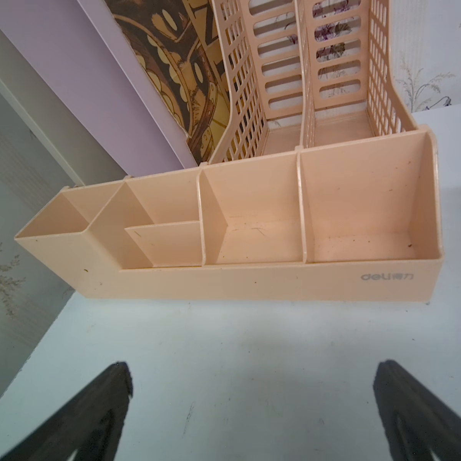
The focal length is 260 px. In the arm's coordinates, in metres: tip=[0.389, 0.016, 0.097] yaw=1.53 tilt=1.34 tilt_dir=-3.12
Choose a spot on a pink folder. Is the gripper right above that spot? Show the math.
Pink folder: pixel (97, 80)
Going straight down, the gripper lands at: (293, 438)
Error right in the picture ≈ -0.099 m
Error up in the picture ≈ 0.172 m
Picture right, in the arm's axes = (cos(yaw), sin(yaw)) = (cos(1.53), sin(1.53)) = (0.041, 0.999)
Picture up, in the arm's axes = (-sin(yaw), cos(yaw)) = (-0.999, 0.041)
Move = error right · picture right + error up · picture up = -0.099 · (0.041, 0.999) + 0.172 · (-0.999, 0.041) = (-0.176, -0.092) m
Goal = tip + move = (0.389, 0.016) + (-0.176, -0.092) = (0.213, -0.076) m
Distance to move = √((-0.176)² + (-0.092)²) = 0.199 m
Lined up (within 0.02 m)? 0.199 ≥ 0.02, so no
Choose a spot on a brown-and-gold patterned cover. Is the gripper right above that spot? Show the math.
Brown-and-gold patterned cover: pixel (184, 67)
Going straight down, the gripper lands at: (293, 438)
Error right in the picture ≈ -0.053 m
Error up in the picture ≈ 0.245 m
Picture right, in the arm's axes = (cos(yaw), sin(yaw)) = (cos(1.53), sin(1.53)) = (0.041, 0.999)
Picture up, in the arm's axes = (-sin(yaw), cos(yaw)) = (-0.999, 0.041)
Move = error right · picture right + error up · picture up = -0.053 · (0.041, 0.999) + 0.245 · (-0.999, 0.041) = (-0.247, -0.043) m
Goal = tip + move = (0.389, 0.016) + (-0.247, -0.043) = (0.142, -0.027) m
Distance to move = √((-0.247)² + (-0.043)²) = 0.251 m
Lined up (within 0.02 m)? 0.251 ≥ 0.02, so no
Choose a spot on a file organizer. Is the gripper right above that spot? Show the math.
File organizer: pixel (288, 275)
Going straight down, the gripper lands at: (293, 438)
Error right in the picture ≈ 0.012 m
Error up in the picture ≈ 0.080 m
Picture right, in the arm's axes = (cos(yaw), sin(yaw)) = (cos(1.53), sin(1.53)) = (0.041, 0.999)
Picture up, in the arm's axes = (-sin(yaw), cos(yaw)) = (-0.999, 0.041)
Move = error right · picture right + error up · picture up = 0.012 · (0.041, 0.999) + 0.080 · (-0.999, 0.041) = (-0.079, 0.015) m
Goal = tip + move = (0.389, 0.016) + (-0.079, 0.015) = (0.310, 0.031) m
Distance to move = √((-0.079)² + 0.015²) = 0.080 m
Lined up (within 0.02 m)? 0.080 ≥ 0.02, so no
